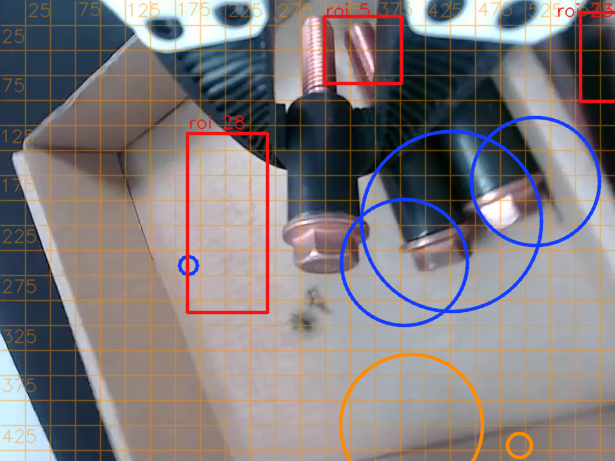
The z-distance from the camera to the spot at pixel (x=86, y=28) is 211 millimeters.
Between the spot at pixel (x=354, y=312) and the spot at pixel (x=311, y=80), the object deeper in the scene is the spot at pixel (x=354, y=312).
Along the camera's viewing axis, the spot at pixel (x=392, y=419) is 153 millimeters out.
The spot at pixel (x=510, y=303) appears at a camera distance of 133 millimeters.
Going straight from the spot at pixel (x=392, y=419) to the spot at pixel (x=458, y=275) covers 56 millimeters.
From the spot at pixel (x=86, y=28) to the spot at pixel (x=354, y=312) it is 186 millimeters.
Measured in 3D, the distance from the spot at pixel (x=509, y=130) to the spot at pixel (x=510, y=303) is 53 millimeters.
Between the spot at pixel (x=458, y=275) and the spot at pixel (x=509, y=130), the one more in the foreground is the spot at pixel (x=509, y=130).
